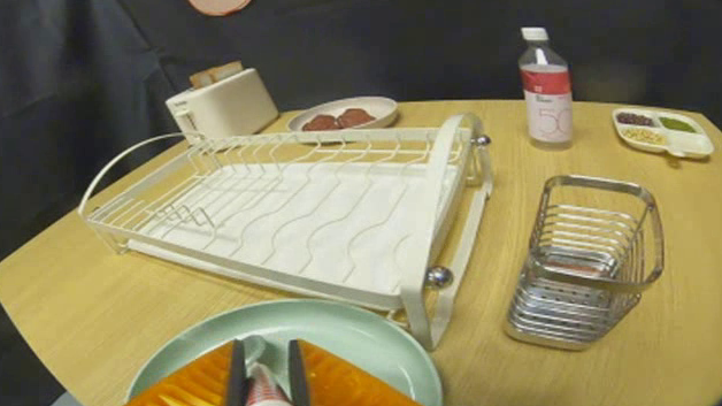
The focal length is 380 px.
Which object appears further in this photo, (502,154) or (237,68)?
(237,68)

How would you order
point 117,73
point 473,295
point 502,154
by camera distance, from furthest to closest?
point 117,73 > point 502,154 > point 473,295

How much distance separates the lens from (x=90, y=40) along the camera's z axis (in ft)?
2.688

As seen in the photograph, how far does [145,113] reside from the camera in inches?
39.41

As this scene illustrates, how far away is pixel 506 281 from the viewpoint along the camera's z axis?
0.917 feet

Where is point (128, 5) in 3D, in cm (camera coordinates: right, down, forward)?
(-64.7, -72.1, 83.8)

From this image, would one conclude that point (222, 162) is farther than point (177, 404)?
Yes

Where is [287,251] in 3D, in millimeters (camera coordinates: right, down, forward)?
(-72, 56, 370)

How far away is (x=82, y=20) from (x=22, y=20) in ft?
0.646

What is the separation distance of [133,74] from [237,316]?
1.061m

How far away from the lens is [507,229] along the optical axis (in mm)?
333

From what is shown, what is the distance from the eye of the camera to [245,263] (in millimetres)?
291

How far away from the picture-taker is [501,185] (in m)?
0.397

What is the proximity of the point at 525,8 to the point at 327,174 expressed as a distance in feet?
1.594

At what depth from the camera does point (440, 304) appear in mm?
263

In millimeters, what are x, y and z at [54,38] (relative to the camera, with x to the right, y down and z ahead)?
(-832, -584, 723)

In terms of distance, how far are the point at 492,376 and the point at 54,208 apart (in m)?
1.177

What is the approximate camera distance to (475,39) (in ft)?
1.983

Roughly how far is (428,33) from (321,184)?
0.416 metres

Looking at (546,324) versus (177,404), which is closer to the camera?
(177,404)

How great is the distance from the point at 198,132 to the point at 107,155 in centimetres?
55.1

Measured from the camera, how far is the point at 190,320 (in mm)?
309

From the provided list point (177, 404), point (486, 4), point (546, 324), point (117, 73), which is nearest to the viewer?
point (177, 404)
